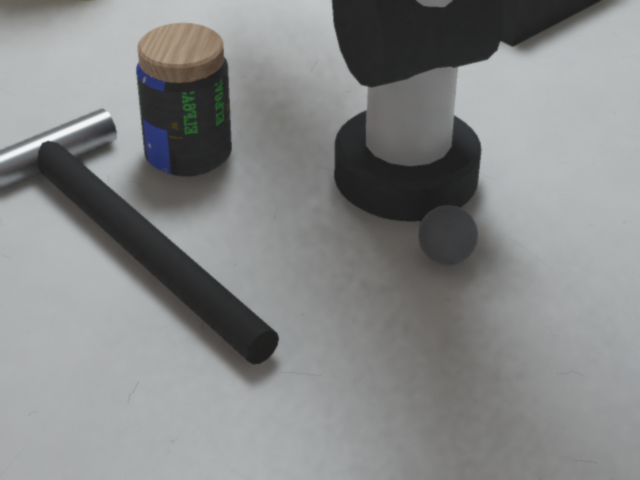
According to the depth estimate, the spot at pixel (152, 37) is 35.2 inches from the camera.
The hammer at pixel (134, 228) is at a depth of 33.2 inches.
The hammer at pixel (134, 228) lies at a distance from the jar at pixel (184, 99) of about 4.0 inches.
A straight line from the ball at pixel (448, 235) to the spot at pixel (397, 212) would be 2.5 inches long.
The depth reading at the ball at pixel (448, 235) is 32.6 inches.
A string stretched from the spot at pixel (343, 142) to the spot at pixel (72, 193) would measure 7.6 inches.
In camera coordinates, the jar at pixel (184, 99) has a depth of 34.6 inches.
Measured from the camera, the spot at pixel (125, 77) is 40.6 inches away.
